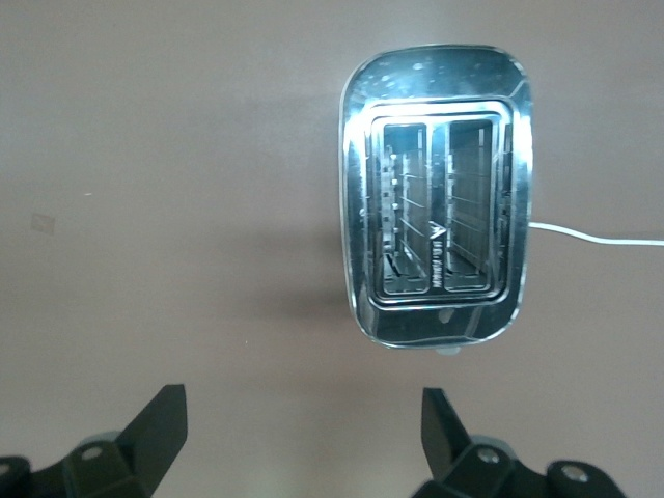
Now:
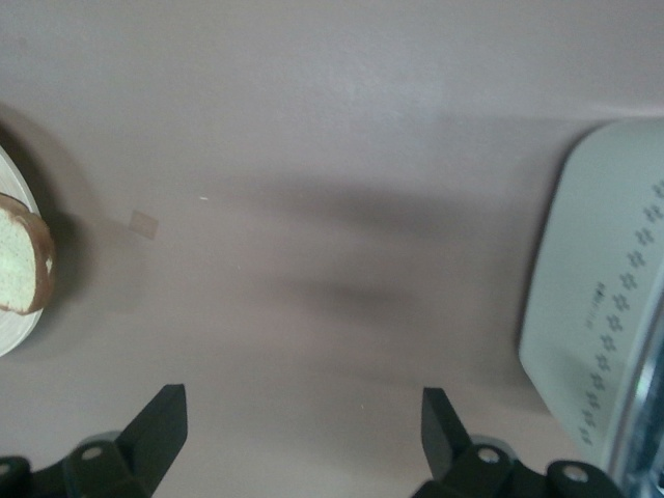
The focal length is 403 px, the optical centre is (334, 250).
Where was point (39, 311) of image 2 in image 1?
out of view
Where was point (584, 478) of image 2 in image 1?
on the gripper
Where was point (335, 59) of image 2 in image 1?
[169, 75]
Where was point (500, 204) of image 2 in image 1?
[311, 164]
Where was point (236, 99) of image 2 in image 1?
[100, 113]
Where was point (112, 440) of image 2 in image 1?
on the gripper
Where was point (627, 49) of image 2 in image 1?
[369, 42]
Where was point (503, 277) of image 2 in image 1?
[327, 218]
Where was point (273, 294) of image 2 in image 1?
[157, 262]
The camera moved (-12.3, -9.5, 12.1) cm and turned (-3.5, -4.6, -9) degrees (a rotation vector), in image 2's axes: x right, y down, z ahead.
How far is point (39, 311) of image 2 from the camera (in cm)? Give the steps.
Match in image 1: out of view, so can't triangulate
Depth by eye ~ 40.5 cm
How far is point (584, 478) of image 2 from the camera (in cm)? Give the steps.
Match in image 1: it moves with the camera, so can't triangulate
Depth by eye ~ 9.3 cm
